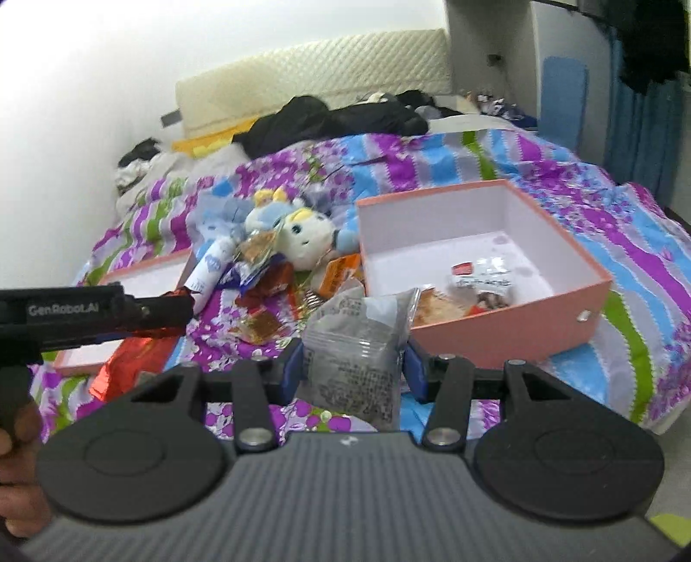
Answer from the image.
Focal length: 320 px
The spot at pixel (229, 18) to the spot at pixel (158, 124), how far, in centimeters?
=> 91.7 centimeters.
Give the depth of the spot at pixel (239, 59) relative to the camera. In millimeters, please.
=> 1688 millimeters.
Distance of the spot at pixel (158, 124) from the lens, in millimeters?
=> 1868 millimeters.
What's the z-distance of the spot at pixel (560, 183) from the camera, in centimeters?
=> 73.2 centimeters.
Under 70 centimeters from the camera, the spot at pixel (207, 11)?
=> No.
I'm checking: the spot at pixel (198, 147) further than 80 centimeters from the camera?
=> Yes.
